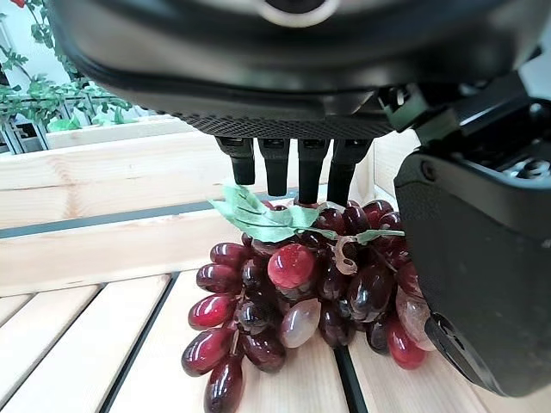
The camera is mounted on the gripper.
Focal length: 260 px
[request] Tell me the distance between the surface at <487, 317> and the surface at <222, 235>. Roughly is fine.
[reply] 234 millimetres
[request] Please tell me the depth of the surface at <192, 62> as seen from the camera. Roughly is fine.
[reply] 50 millimetres
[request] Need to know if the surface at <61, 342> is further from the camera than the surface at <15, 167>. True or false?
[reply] false
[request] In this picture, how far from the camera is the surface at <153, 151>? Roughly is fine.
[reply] 238 millimetres
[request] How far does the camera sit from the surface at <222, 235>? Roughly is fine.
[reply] 268 millimetres
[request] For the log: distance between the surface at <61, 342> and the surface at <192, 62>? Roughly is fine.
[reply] 240 millimetres
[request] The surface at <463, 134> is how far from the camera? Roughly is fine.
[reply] 53 millimetres
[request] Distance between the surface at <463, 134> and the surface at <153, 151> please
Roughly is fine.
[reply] 246 millimetres
